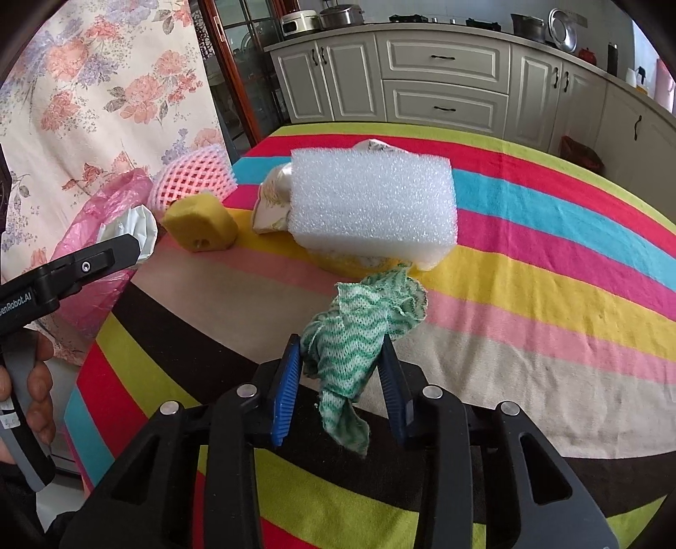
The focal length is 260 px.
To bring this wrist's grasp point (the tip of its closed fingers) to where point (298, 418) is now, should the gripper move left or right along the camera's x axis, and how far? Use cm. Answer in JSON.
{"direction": "left", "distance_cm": 2.4}

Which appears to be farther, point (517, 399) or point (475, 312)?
point (475, 312)

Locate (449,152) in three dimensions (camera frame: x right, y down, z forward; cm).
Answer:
(12.8, -14.7, 25.8)

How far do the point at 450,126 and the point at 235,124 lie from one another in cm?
206.4

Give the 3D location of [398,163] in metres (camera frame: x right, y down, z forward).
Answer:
(0.030, -0.059, 0.122)

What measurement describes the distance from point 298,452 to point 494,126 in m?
1.65

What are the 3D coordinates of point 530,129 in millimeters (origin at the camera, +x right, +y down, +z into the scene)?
(1070, -839, 975)

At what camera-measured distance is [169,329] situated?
0.606 ft

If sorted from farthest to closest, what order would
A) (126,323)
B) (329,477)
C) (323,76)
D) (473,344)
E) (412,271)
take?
(323,76), (126,323), (412,271), (473,344), (329,477)

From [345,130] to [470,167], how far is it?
189mm

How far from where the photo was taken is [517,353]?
0.408ft

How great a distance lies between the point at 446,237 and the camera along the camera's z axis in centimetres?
11.4

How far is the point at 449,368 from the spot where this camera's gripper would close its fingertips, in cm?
6.2

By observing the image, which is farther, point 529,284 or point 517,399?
point 529,284

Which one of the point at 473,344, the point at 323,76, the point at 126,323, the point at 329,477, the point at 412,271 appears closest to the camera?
the point at 329,477

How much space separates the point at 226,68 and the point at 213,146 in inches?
65.90

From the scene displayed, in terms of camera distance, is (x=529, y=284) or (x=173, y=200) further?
(x=173, y=200)

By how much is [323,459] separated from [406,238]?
4.76 inches

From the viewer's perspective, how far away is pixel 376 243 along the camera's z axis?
12.2 centimetres

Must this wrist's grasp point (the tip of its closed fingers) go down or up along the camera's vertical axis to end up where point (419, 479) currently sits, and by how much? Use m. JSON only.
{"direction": "down", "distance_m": 0.065}

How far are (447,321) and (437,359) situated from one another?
0.03 m

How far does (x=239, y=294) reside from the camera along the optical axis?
0.19m

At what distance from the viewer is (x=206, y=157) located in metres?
0.23

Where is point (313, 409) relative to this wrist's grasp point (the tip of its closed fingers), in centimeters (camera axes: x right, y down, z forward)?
(-1.6, 3.6, 0.3)

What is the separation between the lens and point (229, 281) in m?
0.20

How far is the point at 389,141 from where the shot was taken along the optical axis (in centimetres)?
29.0

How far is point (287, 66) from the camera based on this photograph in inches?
51.30
